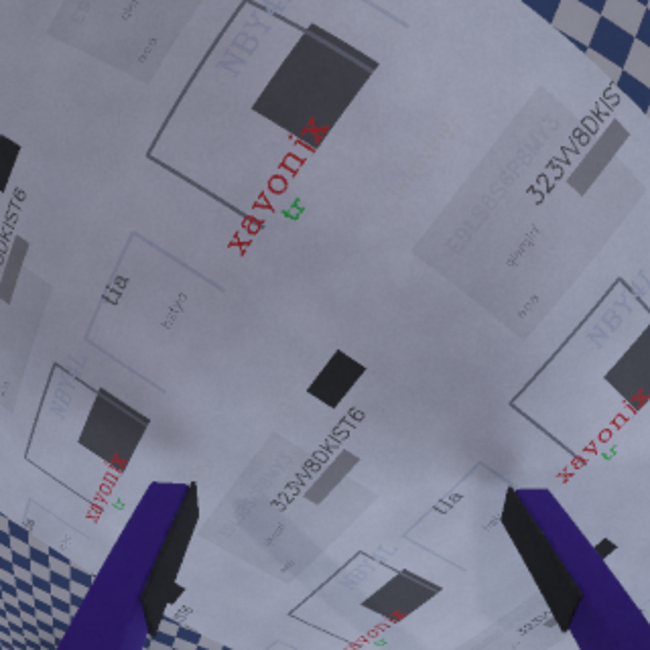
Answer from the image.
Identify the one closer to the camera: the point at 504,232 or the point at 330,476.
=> The point at 504,232.
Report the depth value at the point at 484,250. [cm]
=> 10.1 cm.
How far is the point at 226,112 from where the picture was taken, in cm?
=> 9.6 cm.
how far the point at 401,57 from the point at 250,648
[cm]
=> 19.0 cm.
